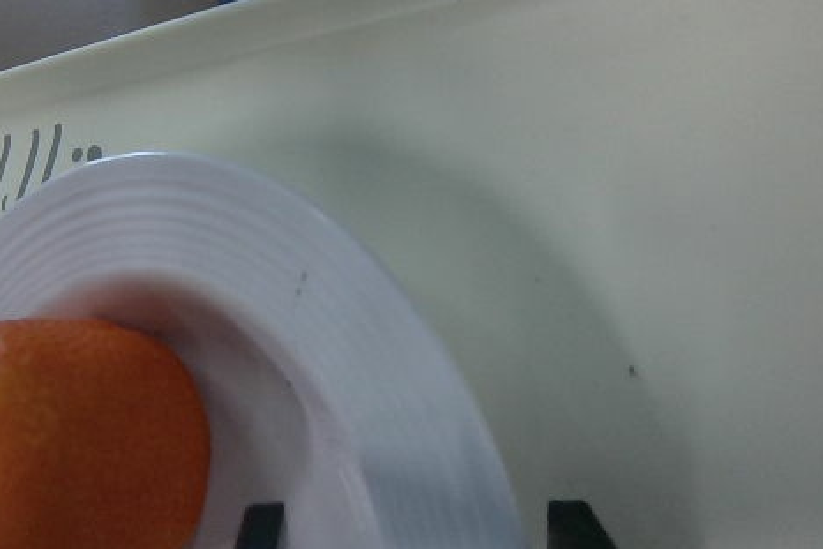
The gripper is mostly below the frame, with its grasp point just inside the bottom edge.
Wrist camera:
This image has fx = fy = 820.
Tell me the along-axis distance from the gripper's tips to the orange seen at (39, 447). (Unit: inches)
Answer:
0.7 inches
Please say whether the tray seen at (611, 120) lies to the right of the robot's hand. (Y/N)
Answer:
Y
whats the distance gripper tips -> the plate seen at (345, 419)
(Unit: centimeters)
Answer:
2.8 centimeters
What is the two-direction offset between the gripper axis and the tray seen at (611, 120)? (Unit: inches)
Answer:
Right: 1.7 inches / up: 3.3 inches
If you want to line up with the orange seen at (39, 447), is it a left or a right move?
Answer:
Left
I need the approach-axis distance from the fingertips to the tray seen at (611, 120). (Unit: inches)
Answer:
1.1 inches
